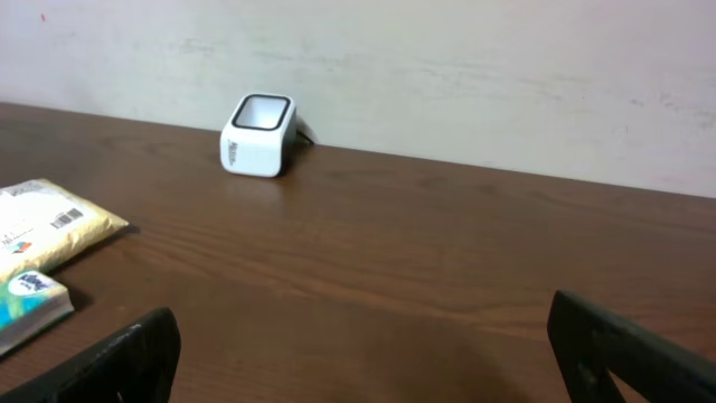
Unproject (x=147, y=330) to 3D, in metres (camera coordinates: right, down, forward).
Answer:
(-0.044, 0.028, 0.077)

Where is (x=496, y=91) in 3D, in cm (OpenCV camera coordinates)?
(20.8, -16.0, 53.2)

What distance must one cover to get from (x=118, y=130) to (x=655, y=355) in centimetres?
75.5

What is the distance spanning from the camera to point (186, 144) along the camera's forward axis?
59.6cm

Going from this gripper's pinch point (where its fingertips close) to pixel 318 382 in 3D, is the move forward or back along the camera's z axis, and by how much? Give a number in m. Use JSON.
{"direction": "forward", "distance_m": 0.164}

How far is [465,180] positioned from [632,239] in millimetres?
216

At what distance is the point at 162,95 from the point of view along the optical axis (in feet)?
2.121

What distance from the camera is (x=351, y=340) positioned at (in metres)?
0.290

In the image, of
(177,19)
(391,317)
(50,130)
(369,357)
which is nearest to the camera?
(369,357)

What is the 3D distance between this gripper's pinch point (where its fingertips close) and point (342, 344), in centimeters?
20.8

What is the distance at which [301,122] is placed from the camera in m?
0.618

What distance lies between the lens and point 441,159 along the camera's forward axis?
599mm

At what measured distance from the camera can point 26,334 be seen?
0.865ft

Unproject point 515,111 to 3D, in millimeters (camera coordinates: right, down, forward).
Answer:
(240, -132, 540)

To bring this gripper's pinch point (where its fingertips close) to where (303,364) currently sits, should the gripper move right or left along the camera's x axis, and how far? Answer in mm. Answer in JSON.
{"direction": "left", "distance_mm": 38}

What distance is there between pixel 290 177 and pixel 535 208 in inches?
13.38

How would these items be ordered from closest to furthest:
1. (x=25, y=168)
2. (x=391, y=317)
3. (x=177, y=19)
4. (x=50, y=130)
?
(x=391, y=317) → (x=25, y=168) → (x=177, y=19) → (x=50, y=130)

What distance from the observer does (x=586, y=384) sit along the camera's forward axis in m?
0.082

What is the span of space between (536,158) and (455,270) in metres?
0.301

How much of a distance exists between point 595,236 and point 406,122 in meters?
0.305

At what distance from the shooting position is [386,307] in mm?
323

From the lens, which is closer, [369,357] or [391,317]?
[369,357]

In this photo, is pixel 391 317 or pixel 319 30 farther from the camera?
pixel 319 30

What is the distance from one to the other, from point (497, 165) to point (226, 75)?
1.542ft

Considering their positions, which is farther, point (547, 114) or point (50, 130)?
point (50, 130)

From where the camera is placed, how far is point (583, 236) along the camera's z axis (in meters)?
0.435

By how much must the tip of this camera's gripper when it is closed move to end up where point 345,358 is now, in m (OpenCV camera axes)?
(-0.007, 0.086, 0.181)
